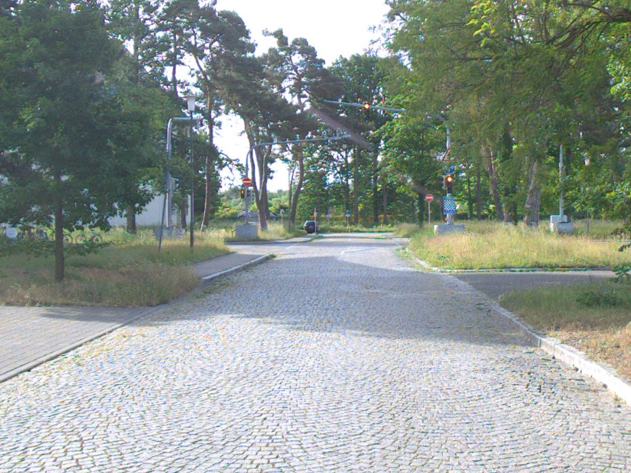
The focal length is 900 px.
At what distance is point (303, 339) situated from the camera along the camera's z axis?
1141 cm

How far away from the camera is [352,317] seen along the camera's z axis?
14146 mm

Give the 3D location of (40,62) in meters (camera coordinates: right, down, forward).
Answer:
(-5.62, -3.41, 18.75)

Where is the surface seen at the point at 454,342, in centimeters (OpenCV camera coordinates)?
(177, 129, 1140)

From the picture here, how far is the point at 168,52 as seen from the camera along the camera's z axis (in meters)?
60.7

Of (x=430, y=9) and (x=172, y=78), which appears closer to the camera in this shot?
(x=430, y=9)

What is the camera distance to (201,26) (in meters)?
62.0

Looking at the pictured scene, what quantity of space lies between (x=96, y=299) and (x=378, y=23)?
7.42 metres

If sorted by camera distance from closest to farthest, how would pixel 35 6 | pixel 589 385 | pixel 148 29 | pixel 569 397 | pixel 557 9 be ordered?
pixel 569 397
pixel 589 385
pixel 557 9
pixel 35 6
pixel 148 29

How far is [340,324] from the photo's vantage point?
42.8 feet

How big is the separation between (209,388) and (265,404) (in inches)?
35.6

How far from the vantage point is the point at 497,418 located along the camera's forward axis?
7069mm

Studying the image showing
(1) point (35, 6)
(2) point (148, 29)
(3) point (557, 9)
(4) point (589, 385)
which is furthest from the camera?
(2) point (148, 29)

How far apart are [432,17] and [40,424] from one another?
31.4 ft

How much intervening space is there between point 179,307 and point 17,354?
6.01 m

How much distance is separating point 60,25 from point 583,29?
10686 millimetres

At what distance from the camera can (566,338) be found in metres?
10.8

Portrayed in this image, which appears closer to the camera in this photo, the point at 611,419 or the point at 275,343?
the point at 611,419

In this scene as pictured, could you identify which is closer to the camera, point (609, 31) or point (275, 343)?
point (275, 343)

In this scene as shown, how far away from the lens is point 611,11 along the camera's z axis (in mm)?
15139

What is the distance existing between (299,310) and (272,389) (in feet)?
22.6

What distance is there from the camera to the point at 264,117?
232 feet

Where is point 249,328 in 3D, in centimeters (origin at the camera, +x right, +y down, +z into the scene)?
(-93, 124, 1282)
